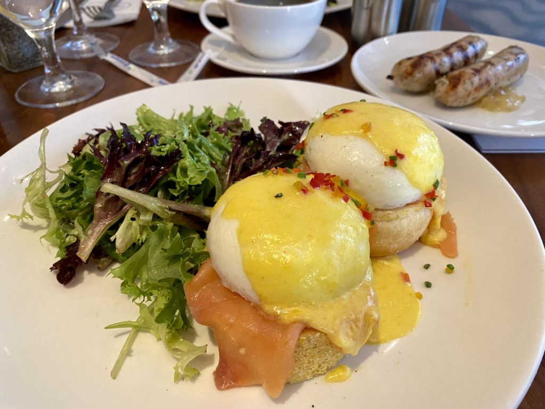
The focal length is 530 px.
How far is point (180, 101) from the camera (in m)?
0.40
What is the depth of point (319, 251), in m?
0.25
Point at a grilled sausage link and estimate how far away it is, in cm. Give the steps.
Location: (437, 64)
Edges: (394, 82), (486, 42)
Size in pixels = sqrt((486 - 394)^2 + (82 - 42)^2) = 100 px
Physical size ≈ 8.2 cm
Depth = focal length * physical size / size in pixels = 530 * 8.2 / 100 = 43.5 cm
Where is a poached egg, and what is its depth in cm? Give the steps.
Location: (296, 254)
Edges: (228, 188), (371, 326)
Size in pixels = sqrt((371 - 228)^2 + (326 - 188)^2) = 199 px
Physical size ≈ 9.5 cm
Depth = focal length * physical size / size in pixels = 530 * 9.5 / 199 = 25.3 cm
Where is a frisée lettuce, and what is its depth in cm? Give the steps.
Location: (151, 207)
Edges: (68, 283), (239, 107)
Size in pixels = sqrt((239 - 68)^2 + (283 - 107)^2) = 245 px
Physical size ≈ 14.3 cm
Depth = focal length * physical size / size in pixels = 530 * 14.3 / 245 = 30.9 cm
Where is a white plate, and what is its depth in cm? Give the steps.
Location: (297, 64)
Edges: (204, 50), (346, 51)
Size in pixels = sqrt((346 - 204)^2 + (51 - 50)^2) = 142 px
Physical size ≈ 13.0 cm
Depth = focal length * physical size / size in pixels = 530 * 13.0 / 142 = 48.5 cm
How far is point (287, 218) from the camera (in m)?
0.25
